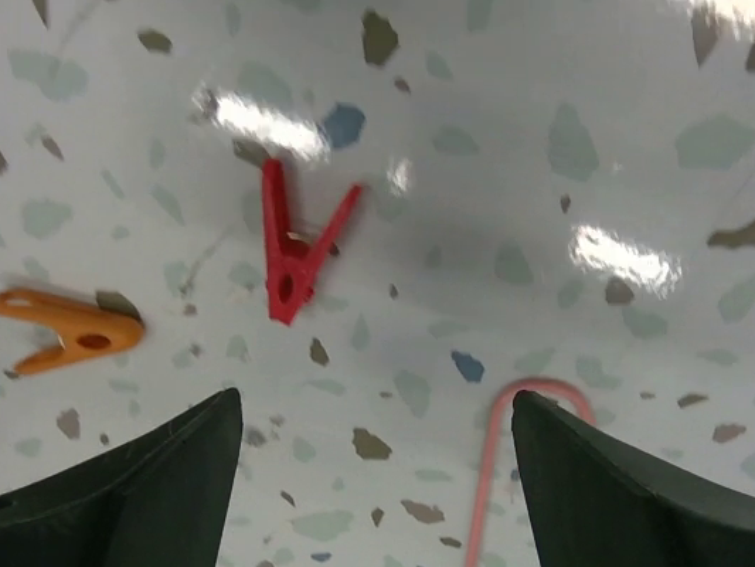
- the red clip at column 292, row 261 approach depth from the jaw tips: 5 centimetres
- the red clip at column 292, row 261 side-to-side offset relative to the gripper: 3 centimetres left
